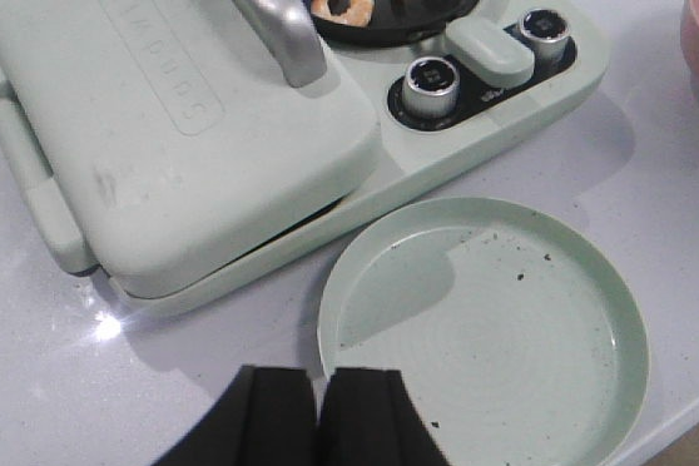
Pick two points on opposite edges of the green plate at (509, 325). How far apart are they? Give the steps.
True size ≈ 18.3 cm
Edges: (363, 232), (621, 440)
Size in pixels = √((621 − 363)² + (440 − 232)²) = 331 px
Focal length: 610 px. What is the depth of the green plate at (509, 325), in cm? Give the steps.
Depth = focal length × true size / size in pixels = 610 × 18.3 / 331 = 33.7 cm
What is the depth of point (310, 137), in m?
0.315
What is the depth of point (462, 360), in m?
0.362
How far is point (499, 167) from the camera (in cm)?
43.2
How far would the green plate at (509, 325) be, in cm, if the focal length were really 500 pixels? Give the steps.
Depth = focal length × true size / size in pixels = 500 × 18.3 / 331 = 27.6 cm
